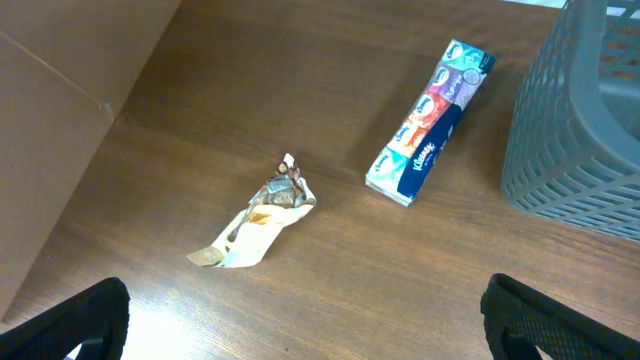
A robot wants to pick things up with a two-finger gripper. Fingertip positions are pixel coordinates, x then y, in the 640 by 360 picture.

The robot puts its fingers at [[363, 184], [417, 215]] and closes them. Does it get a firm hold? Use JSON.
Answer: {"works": false, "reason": "off_balance"}

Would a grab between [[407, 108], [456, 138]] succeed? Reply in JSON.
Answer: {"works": true}

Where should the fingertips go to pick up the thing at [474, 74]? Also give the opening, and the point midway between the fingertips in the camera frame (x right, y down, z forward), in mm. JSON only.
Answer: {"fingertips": [[405, 111], [458, 137]], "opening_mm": 89, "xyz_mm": [169, -88, 498]}

